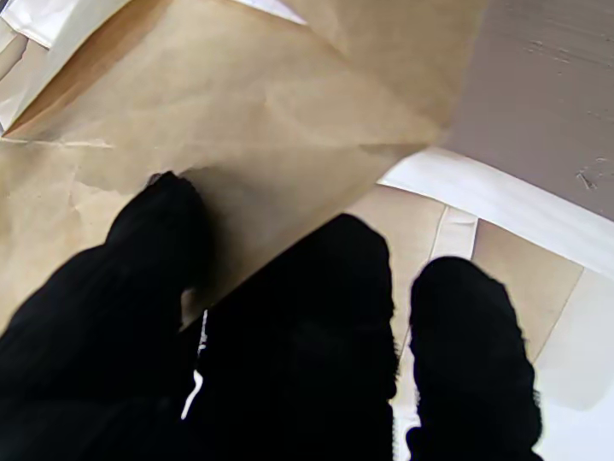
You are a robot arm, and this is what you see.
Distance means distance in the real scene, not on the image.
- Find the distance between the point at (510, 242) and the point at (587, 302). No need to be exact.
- Estimated: 77 mm.
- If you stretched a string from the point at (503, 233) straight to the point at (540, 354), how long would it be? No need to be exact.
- ~114 mm
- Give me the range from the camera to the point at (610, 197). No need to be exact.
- Roughly 455 mm.
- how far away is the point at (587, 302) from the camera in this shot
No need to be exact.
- Close to 448 mm.
